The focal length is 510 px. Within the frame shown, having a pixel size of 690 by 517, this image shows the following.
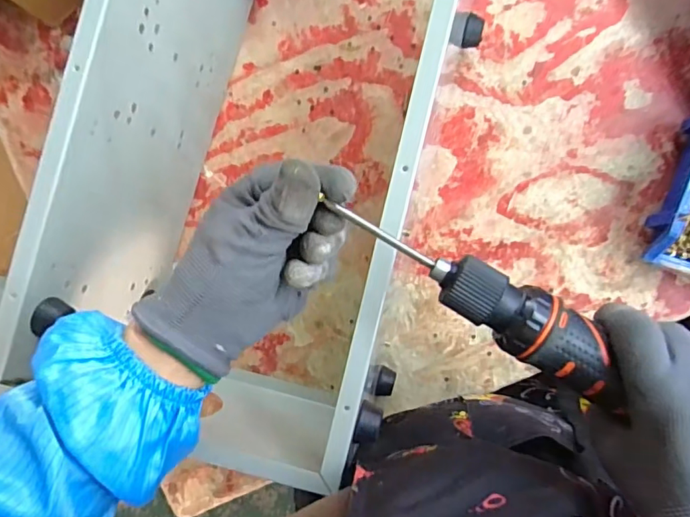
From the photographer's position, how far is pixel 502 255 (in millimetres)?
524

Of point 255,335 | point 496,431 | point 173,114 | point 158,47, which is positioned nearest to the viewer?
point 255,335

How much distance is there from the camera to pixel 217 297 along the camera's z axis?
0.280 m

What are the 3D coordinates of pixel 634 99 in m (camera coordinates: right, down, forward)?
(0.284, -0.153, 0.496)

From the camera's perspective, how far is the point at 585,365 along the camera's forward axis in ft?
0.844

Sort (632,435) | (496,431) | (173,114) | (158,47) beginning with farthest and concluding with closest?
(173,114) > (158,47) > (496,431) > (632,435)

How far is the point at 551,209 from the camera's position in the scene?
1.679 feet

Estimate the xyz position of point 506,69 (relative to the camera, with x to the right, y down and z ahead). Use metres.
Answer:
(0.164, -0.187, 0.524)

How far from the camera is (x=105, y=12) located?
0.386 m

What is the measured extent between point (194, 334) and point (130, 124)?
0.238 meters

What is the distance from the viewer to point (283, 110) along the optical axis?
57.0cm

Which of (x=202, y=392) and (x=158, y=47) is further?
(x=158, y=47)

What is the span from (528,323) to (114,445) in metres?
0.227

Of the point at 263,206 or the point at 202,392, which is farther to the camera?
the point at 202,392

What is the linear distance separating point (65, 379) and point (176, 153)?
299 mm

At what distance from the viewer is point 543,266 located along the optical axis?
513 mm

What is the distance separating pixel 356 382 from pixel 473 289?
12.1 cm

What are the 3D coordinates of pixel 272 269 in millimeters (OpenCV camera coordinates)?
(-39, 8, 287)

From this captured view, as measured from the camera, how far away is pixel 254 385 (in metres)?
0.556

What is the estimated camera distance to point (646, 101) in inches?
19.43

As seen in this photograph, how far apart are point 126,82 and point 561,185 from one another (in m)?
0.398

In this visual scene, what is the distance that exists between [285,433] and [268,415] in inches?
1.07

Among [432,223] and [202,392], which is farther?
[432,223]
